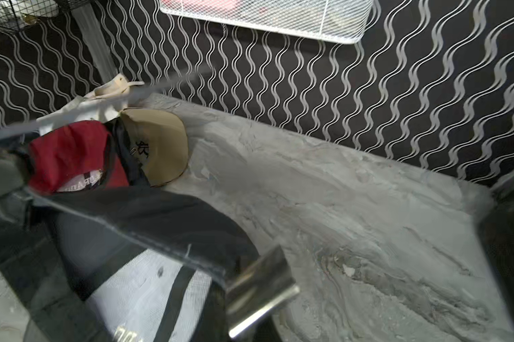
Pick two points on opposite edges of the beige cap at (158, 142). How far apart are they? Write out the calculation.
Actual size ≈ 17.2 cm
Opposite edges: (148, 109), (170, 180)
Apparent size = √((170 − 148)² + (180 − 109)²) = 74 px
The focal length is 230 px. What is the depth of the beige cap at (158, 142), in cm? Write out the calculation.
Distance = focal length × actual size / apparent size = 230 × 17.2 / 74 = 53.5 cm
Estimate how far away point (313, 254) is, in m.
0.445
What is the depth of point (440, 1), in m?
0.403
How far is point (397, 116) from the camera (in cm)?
55.1
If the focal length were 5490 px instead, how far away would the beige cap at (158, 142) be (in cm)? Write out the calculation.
Distance = focal length × actual size / apparent size = 5490 × 17.2 / 74 = 1276.1 cm
